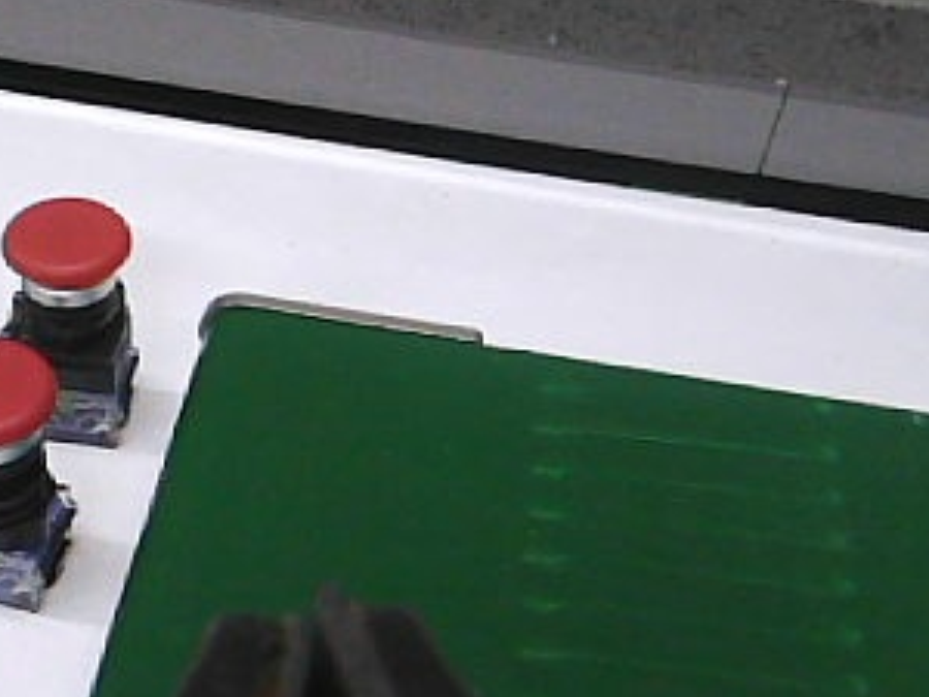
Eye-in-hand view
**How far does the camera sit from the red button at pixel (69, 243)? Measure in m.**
About 0.446 meters.

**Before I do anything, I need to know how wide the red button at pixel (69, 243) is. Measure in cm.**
About 3.7 centimeters.

